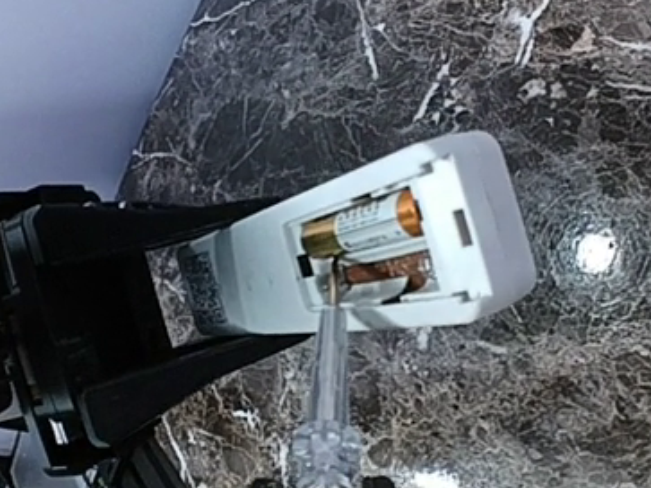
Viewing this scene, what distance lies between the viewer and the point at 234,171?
49.2cm

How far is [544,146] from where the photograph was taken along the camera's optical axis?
0.280 m

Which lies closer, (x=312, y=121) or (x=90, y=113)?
(x=312, y=121)

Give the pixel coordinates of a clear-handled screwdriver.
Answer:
(327,388)

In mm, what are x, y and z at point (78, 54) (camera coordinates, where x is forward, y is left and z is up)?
(649, 287, 215)

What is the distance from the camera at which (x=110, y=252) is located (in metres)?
0.185

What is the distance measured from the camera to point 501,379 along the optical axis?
0.267m

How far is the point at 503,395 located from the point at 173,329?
0.804 ft

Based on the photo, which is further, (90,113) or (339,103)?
(90,113)

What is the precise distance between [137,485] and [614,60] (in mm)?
467

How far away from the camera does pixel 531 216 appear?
0.277 meters

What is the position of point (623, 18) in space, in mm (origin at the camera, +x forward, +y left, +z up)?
(260, -145, 106)

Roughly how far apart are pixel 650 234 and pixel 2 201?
0.814 ft

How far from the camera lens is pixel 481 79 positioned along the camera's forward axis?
32.0 centimetres

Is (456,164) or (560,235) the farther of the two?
(560,235)

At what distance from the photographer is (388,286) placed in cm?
13.4

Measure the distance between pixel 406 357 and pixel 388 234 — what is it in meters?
0.196

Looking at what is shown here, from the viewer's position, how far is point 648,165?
237 millimetres
